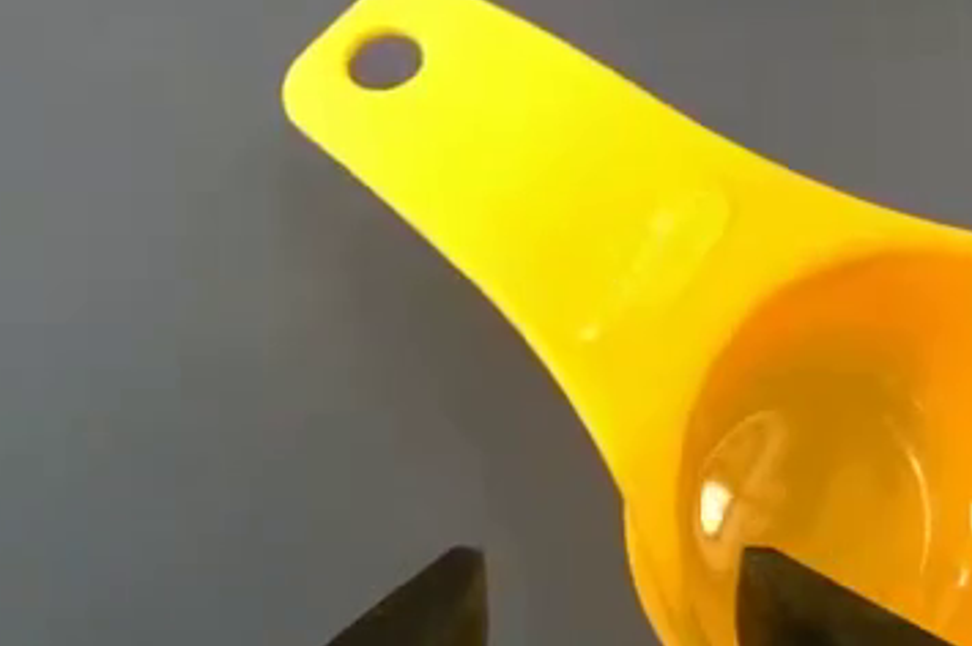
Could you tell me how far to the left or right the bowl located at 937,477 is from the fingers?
5 centimeters right.
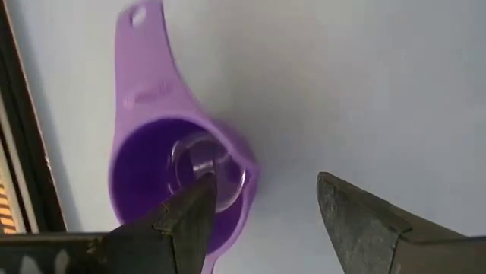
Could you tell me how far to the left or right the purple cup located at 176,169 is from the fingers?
5 centimeters left.
